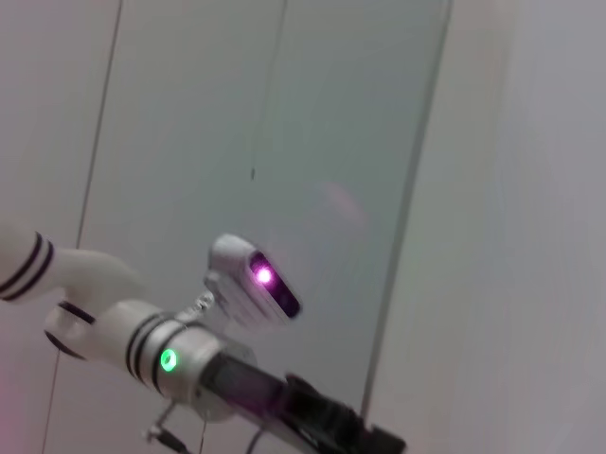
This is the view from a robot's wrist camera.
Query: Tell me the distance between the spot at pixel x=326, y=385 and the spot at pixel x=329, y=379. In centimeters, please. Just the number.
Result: 1.4
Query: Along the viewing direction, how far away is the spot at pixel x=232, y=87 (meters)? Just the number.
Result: 1.195
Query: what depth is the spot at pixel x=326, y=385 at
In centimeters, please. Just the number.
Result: 126.6
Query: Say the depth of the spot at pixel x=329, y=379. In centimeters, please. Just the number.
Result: 126.6
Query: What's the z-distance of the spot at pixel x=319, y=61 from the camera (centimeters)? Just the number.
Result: 118.0
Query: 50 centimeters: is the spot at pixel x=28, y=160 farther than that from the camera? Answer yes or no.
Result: Yes
